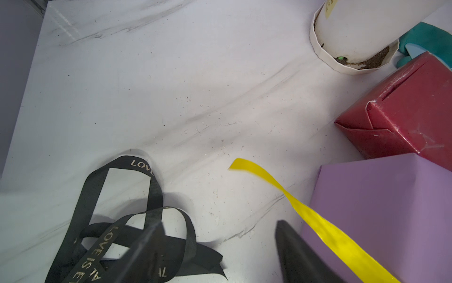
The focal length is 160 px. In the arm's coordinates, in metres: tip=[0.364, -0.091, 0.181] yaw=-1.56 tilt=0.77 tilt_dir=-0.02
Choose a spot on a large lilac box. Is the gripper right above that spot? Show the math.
Large lilac box: at (385, 198)
Where the gripper would land: (220, 206)
Offset right in the image ≈ 0.146 m
Offset up in the image ≈ 0.013 m
Image right, in the arm's axes = (cos(yaw), sin(yaw)) = (cos(-1.56), sin(-1.56)) = (0.011, -1.000)
Image up, in the arm's axes = (-sin(yaw), cos(yaw)) = (1.000, 0.011)
Move = offset right × image right + offset up × image up = 0.146 × (0.011, -1.000) + 0.013 × (1.000, 0.011) = (0.015, -0.146) m
Goal = tip + move = (0.364, -0.091) + (0.015, -0.146) = (0.379, -0.237) m
Distance to move = √(0.015² + (-0.146)²) = 0.147 m
Lined up (within 0.02 m)? 0.147 ≥ 0.02, so no
